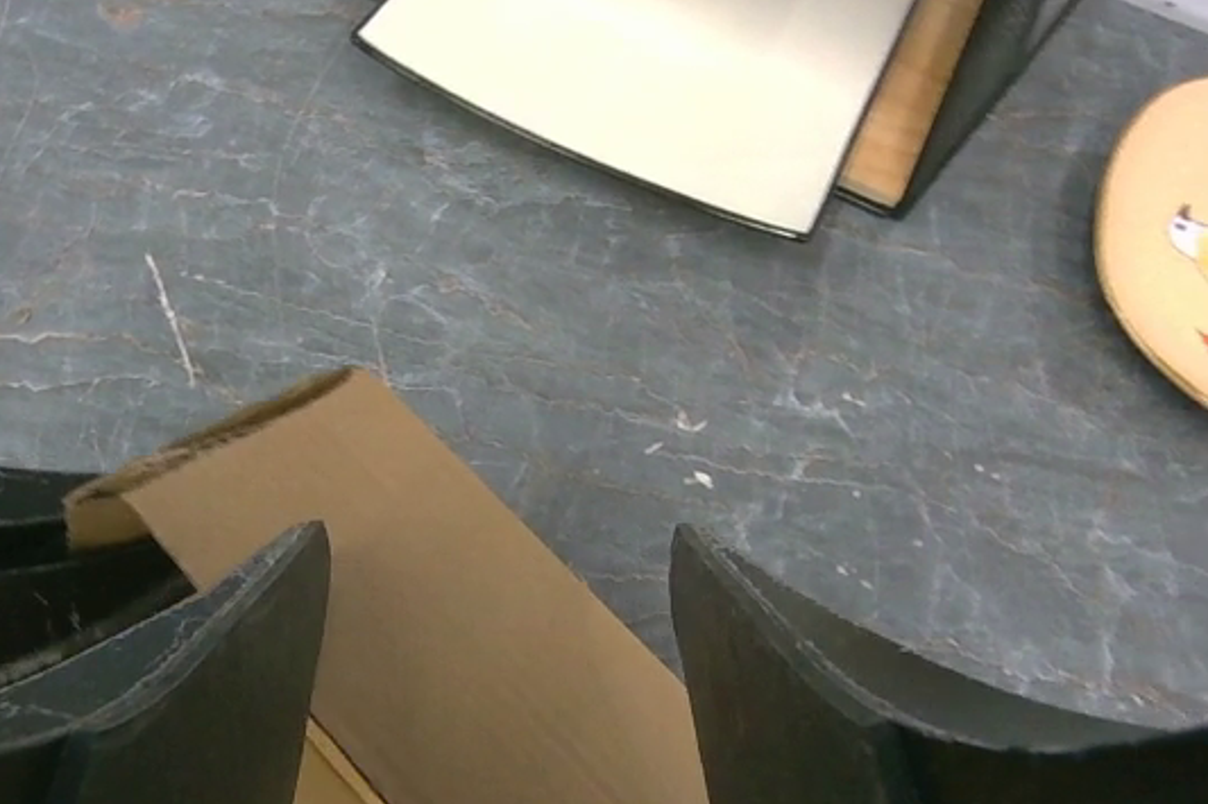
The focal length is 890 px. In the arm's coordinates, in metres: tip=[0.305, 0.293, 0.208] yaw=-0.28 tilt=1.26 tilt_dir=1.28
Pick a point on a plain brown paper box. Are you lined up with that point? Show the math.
Plain brown paper box: pixel (517, 737)
Going straight down, the gripper lands at: (495, 576)
Offset right in the image ≈ 0.004 m
Offset up in the image ≈ -0.029 m
Image right, in the arm's axes = (cos(yaw), sin(yaw)) = (cos(-0.28), sin(-0.28)) = (0.961, -0.276)
Image up, in the arm's axes = (-sin(yaw), cos(yaw)) = (0.276, 0.961)
Move = offset right × image right + offset up × image up = 0.004 × (0.961, -0.276) + (-0.029) × (0.276, 0.961) = (-0.004, -0.029) m
New position = tip + move = (0.305, 0.293) + (-0.004, -0.029) = (0.301, 0.264) m
Length of the move = √((-0.004)² + (-0.029)²) = 0.029 m
Lined up (within 0.02 m)? 0.029 ≥ 0.02, so no
